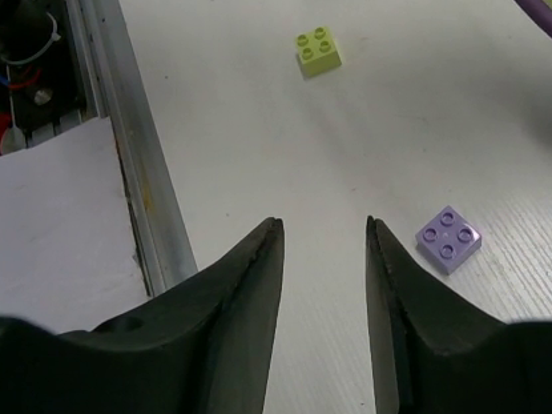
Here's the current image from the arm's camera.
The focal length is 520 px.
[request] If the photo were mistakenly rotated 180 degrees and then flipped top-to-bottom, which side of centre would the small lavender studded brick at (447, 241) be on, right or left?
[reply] Left
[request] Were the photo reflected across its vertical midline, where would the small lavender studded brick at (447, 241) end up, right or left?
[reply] Left
